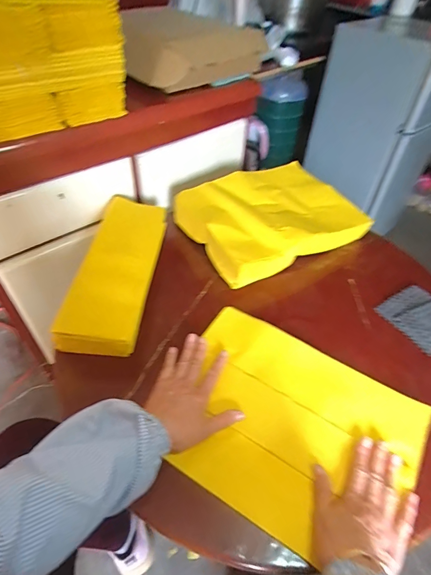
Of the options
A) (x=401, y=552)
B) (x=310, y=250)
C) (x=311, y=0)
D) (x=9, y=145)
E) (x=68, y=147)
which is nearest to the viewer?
(x=401, y=552)

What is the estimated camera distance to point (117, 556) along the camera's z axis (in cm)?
70.1

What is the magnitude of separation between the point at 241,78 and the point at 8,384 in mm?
1080

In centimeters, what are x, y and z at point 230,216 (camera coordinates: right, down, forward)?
(3.2, -14.7, 72.3)

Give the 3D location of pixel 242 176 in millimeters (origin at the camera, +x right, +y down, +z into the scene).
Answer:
(63, -263, 824)

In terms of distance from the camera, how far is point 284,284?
2.389 feet

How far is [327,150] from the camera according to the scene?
1.56m

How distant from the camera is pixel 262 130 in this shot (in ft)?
5.02

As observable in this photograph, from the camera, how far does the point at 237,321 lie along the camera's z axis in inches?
24.34

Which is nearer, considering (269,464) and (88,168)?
(269,464)

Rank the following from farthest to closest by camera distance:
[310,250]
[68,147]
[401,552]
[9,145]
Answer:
[310,250], [68,147], [9,145], [401,552]

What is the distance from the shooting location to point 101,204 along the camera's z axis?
77.6 cm

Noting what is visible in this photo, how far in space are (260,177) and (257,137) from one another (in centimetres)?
76.4

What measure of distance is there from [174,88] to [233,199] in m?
0.27

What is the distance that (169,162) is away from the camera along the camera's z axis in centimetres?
84.0

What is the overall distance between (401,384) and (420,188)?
65.63 inches

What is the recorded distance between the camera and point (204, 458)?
0.48m

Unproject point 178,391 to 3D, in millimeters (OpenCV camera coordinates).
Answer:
(-54, 149, 499)

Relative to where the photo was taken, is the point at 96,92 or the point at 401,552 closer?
the point at 401,552

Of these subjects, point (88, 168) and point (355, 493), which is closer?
point (355, 493)

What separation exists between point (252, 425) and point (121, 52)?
0.67 metres

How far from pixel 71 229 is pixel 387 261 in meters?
0.71

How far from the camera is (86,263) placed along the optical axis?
618mm
